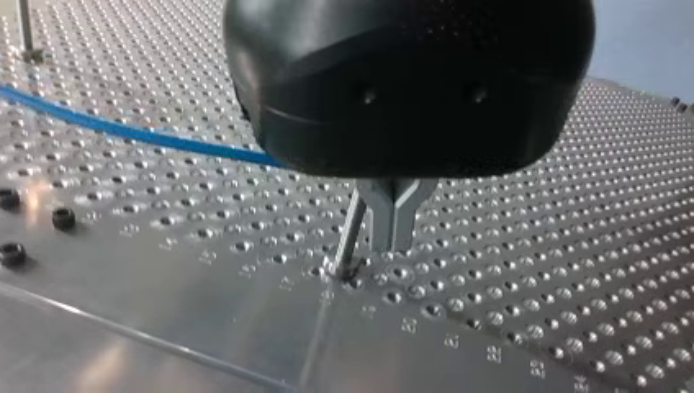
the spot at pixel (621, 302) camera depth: 284 mm
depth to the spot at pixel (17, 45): 389 mm
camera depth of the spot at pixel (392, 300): 241 mm
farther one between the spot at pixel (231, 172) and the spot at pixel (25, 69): the spot at pixel (25, 69)
